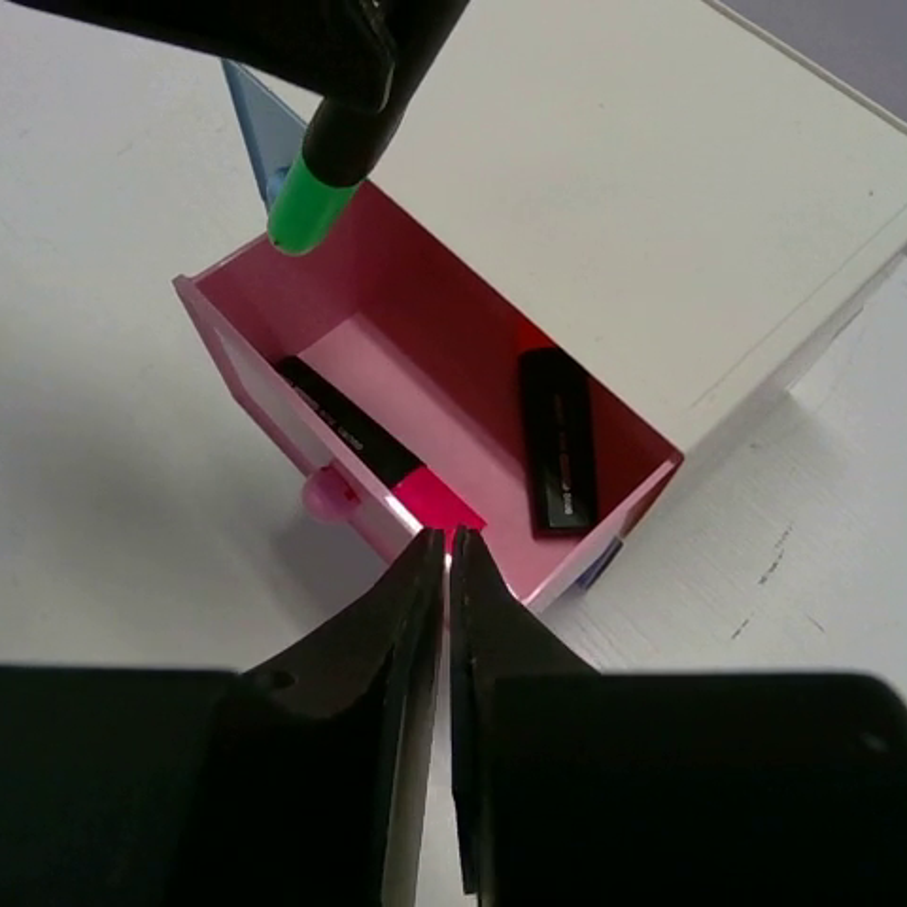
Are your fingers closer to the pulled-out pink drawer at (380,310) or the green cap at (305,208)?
The green cap.
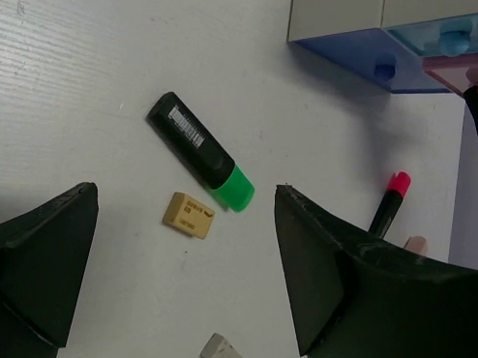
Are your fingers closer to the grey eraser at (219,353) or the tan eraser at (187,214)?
The tan eraser.
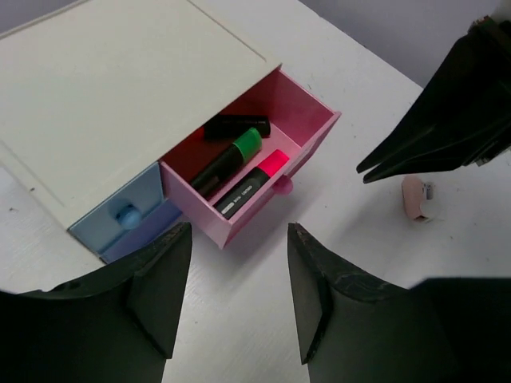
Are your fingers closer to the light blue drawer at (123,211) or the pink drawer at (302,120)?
The light blue drawer.
